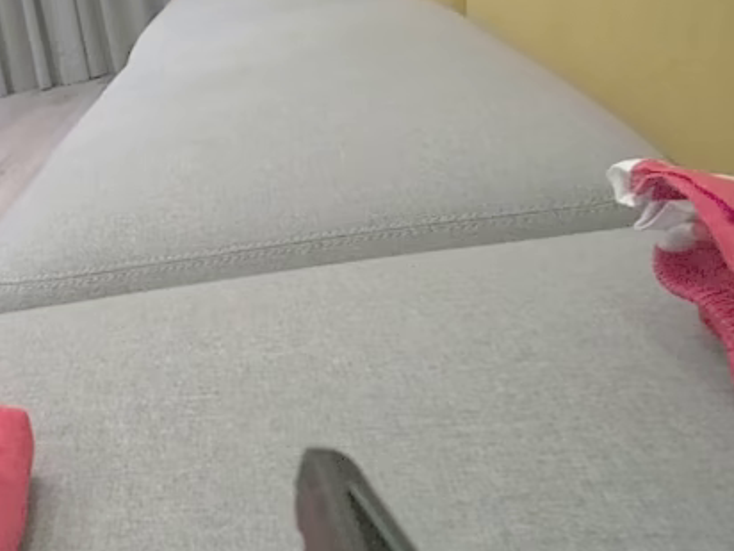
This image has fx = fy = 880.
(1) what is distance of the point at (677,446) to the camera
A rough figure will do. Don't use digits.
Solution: two hundred ninety-five millimetres
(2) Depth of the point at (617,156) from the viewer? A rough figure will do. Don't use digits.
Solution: seven hundred one millimetres
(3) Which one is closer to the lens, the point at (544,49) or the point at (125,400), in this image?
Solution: the point at (125,400)
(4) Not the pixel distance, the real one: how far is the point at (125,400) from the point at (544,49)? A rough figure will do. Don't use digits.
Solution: eight hundred ninety-six millimetres
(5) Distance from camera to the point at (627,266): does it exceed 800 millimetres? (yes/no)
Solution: no
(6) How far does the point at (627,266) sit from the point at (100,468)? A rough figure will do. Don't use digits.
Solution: two hundred sixty millimetres
